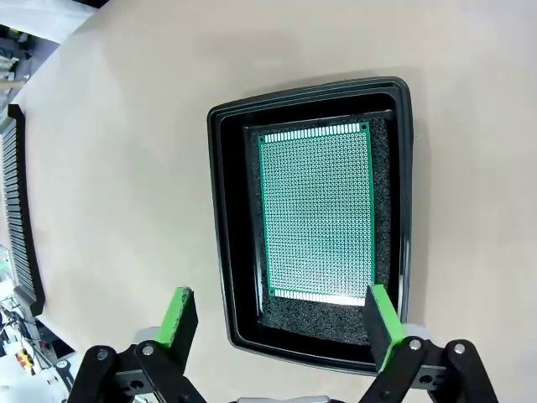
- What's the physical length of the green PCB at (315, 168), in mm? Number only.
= 121
